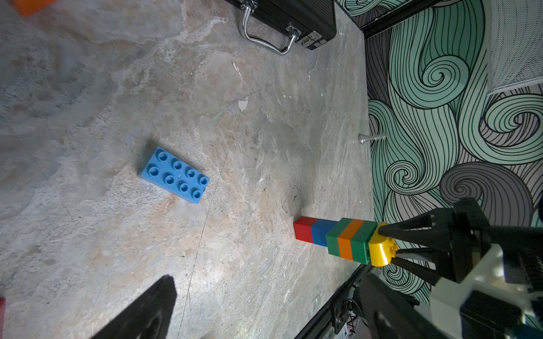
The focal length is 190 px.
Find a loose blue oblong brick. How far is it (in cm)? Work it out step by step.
Location: (174, 175)
Opposite edges: (148, 161), (204, 190)
Size in pixels = √((204 - 148)² + (190 - 161)²) = 63 px
Actual size ≈ 6.3 cm
Distance = focal length · actual size / size in pixels = 190 · 6.3 / 63 = 19.0 cm
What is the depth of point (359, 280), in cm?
54.7
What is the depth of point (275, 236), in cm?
33.0
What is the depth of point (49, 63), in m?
0.154
